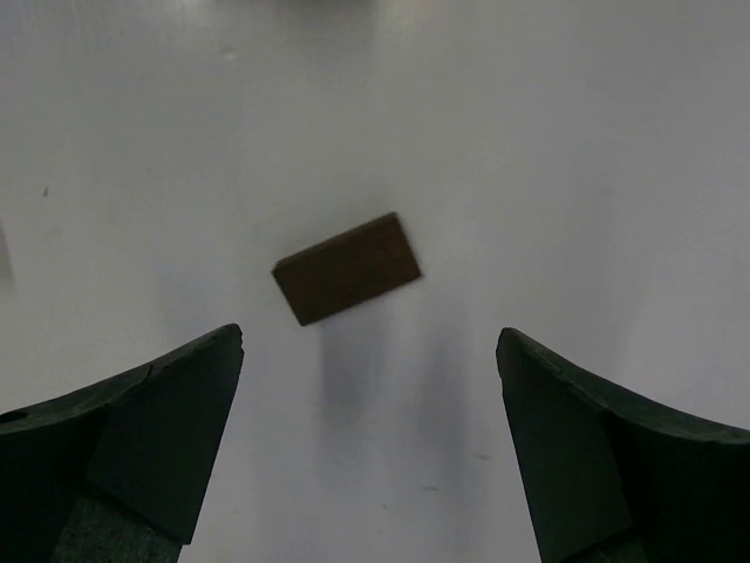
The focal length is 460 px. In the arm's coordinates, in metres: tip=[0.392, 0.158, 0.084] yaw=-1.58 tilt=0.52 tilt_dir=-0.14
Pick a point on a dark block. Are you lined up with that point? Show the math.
Dark block: pixel (368, 260)
Going straight down, the gripper lands at: (364, 276)
Error right in the image: about 0.002 m
Error up in the image: about 0.007 m
Image right, in the arm's axes = (cos(yaw), sin(yaw)) = (cos(-1.58), sin(-1.58)) = (-0.009, -1.000)
Image up, in the arm's axes = (-sin(yaw), cos(yaw)) = (1.000, -0.009)
Move = error right * image right + error up * image up = 0.002 * (-0.009, -1.000) + 0.007 * (1.000, -0.009) = (0.007, -0.002) m
Target = tip + move = (0.392, 0.158) + (0.007, -0.002) = (0.399, 0.156) m
Length of the move = sqrt(0.007^2 + (-0.002)^2) = 0.007 m
Lined up (within 0.02 m)? 0.007 < 0.02, so yes
